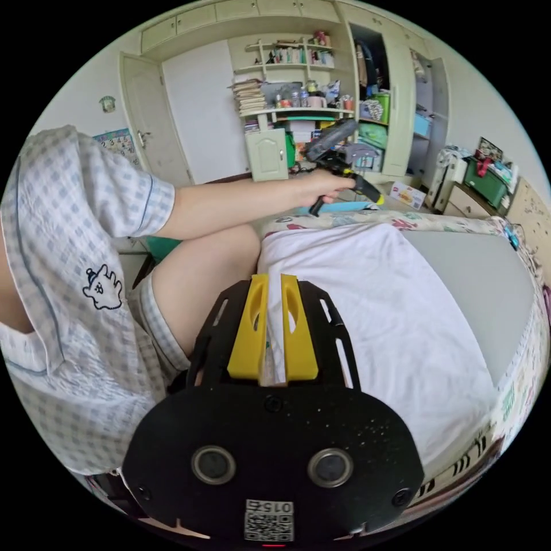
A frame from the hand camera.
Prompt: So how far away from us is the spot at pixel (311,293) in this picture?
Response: approximately 9.9 cm

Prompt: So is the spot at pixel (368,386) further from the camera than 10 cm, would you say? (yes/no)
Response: yes

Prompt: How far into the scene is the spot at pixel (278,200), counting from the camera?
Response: approximately 28.6 cm

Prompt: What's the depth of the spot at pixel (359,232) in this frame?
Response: approximately 35.5 cm

